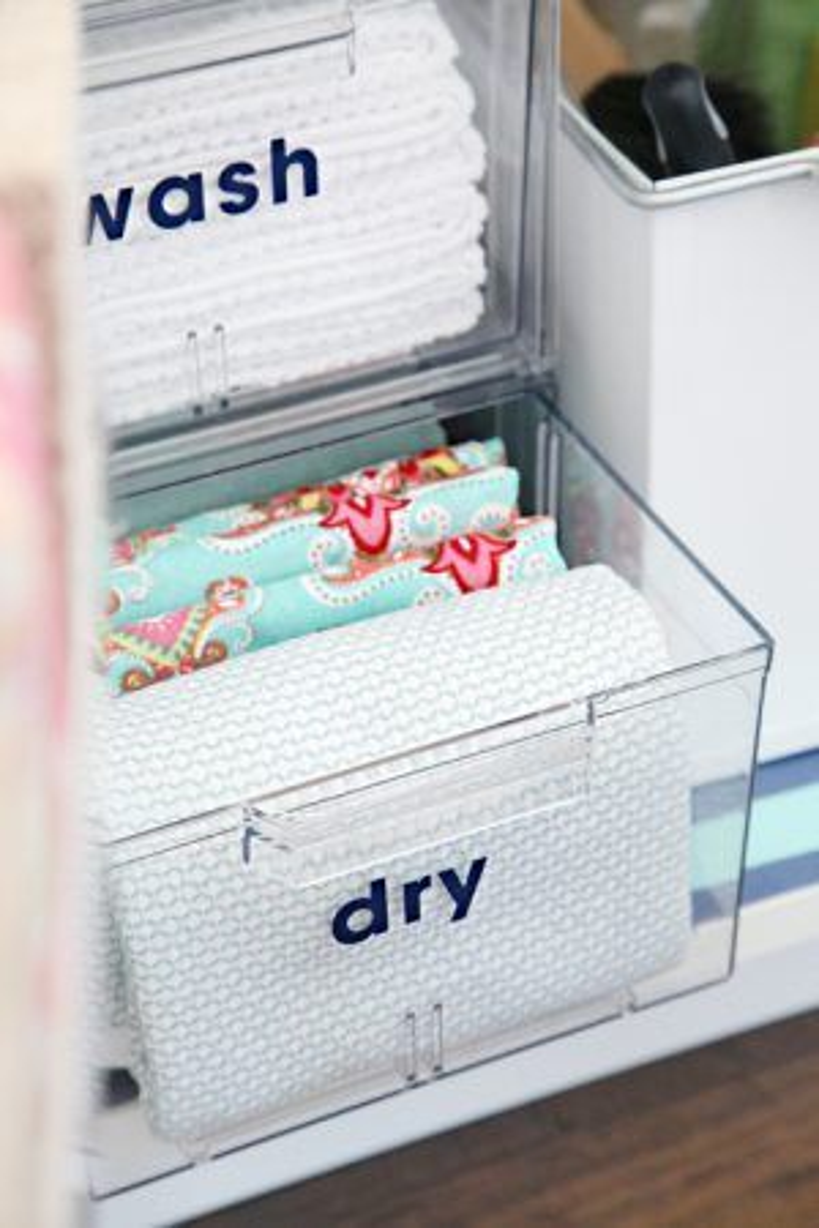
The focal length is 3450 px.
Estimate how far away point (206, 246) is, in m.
1.571
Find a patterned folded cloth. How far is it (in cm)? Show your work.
Location: (326, 601)
Endpoints: (102, 656), (555, 541)
Size in pixels = sqrt((555 - 102)**2 + (656 - 541)**2) = 467 px
True size ~ 21.1 cm
Distance = focal length * true size / size in pixels = 3450 * 21.1 / 467 = 155.9 cm
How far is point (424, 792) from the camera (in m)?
1.459
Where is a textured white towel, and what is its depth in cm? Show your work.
Location: (457, 809)
Endpoints: (129, 983), (670, 705)
Size in pixels = sqrt((670 - 129)**2 + (983 - 705)**2) = 608 px
True size ~ 26.1 cm
Distance = focal length * true size / size in pixels = 3450 * 26.1 / 608 = 148.1 cm
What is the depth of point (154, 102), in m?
1.533
